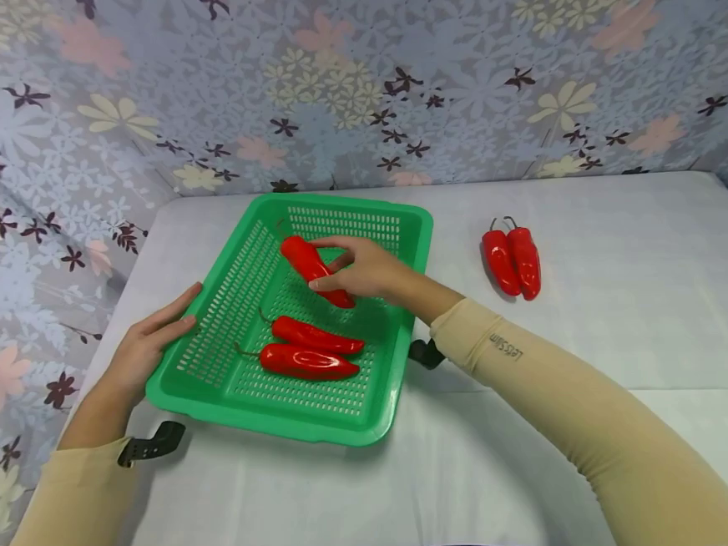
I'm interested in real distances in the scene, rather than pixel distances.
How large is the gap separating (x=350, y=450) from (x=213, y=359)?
0.209 m

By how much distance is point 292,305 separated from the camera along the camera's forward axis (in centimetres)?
60.2

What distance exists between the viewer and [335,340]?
523 mm

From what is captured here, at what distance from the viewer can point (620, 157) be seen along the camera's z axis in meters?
0.662

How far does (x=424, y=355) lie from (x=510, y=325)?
11.3cm

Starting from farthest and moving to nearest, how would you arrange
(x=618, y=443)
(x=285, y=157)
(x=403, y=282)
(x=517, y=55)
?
(x=285, y=157) → (x=517, y=55) → (x=403, y=282) → (x=618, y=443)

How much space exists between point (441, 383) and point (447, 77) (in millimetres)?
432

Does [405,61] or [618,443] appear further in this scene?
[405,61]

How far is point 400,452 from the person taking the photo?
0.472 metres

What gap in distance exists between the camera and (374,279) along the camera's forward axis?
41.5 cm

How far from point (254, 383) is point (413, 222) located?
320 mm

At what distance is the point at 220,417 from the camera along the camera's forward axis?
0.413m

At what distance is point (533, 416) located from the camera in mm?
322

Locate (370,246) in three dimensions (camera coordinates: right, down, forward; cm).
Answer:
(0.8, -3.3, 46.0)

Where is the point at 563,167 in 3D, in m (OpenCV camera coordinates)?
(0.350, -0.205, 0.687)

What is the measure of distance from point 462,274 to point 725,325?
35.1 cm

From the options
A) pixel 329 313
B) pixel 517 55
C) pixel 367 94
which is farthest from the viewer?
pixel 329 313

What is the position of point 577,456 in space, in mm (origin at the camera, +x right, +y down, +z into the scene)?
(164, 156, 302)

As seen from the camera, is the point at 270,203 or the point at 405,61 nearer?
the point at 405,61

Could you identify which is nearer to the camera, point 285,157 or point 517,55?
point 517,55

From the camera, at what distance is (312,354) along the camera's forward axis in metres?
0.511

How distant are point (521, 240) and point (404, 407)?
0.324 meters

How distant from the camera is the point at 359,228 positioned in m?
0.639
